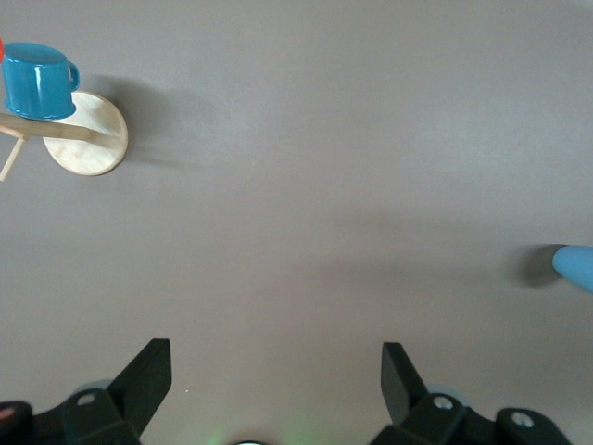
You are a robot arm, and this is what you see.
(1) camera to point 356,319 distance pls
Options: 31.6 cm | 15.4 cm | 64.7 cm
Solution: 64.7 cm
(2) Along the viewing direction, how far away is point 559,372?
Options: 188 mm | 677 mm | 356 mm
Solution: 677 mm
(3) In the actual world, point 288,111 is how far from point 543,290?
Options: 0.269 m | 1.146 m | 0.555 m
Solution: 0.555 m
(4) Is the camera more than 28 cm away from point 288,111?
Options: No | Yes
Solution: Yes
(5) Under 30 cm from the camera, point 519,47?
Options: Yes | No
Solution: No
